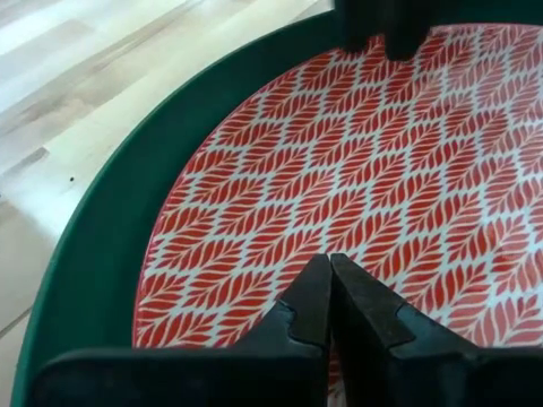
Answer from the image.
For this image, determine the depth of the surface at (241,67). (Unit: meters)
0.159 meters.
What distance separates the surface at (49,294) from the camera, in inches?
4.3 inches.
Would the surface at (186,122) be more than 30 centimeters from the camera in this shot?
No.
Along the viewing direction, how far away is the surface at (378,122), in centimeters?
14.7 centimeters.
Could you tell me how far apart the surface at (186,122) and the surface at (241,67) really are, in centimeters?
3.5 centimeters.
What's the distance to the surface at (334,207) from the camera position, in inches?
5.2 inches.
